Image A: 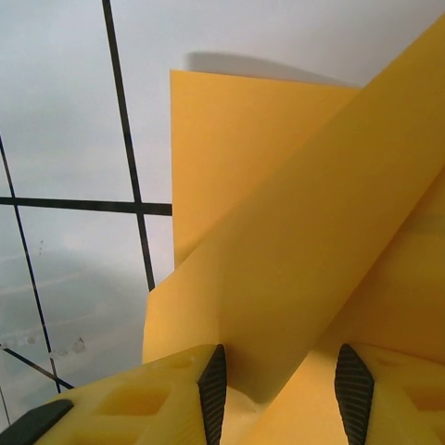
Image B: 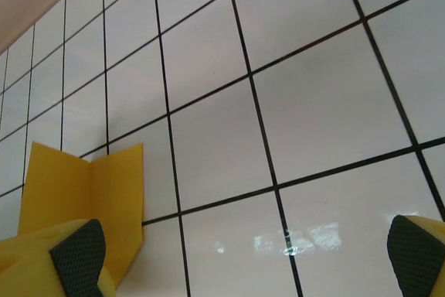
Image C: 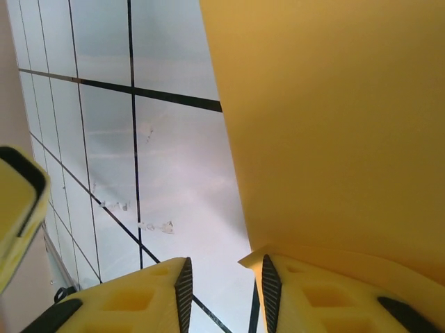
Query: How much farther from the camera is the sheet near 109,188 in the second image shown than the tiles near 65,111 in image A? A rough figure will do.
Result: 20 cm
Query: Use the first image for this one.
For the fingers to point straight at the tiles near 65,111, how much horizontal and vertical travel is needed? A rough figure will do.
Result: Left by 8 cm / up by 5 cm
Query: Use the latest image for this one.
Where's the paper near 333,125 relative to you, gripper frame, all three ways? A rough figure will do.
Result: Right by 3 cm / up by 5 cm / forward by 0 cm
